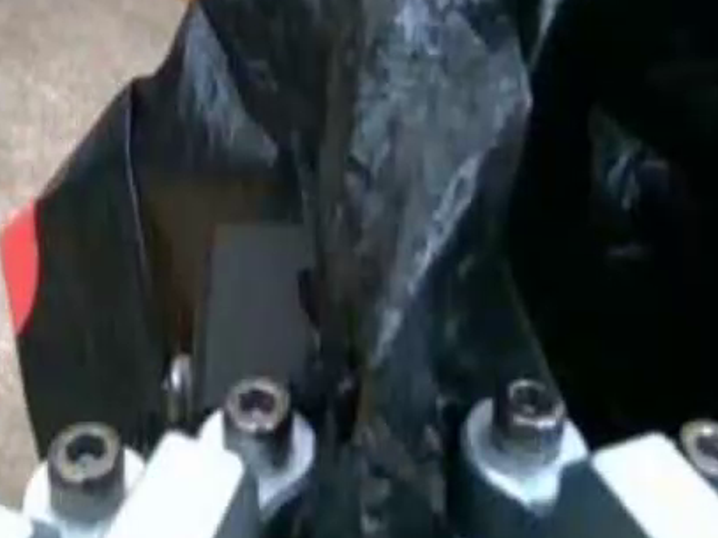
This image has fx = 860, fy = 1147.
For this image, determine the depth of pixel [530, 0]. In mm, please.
115 millimetres
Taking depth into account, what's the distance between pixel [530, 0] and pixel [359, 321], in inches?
1.6 inches
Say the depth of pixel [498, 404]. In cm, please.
10.1 centimetres
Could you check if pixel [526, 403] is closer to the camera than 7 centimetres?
nope
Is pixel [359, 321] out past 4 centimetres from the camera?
yep
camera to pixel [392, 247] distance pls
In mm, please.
102 millimetres
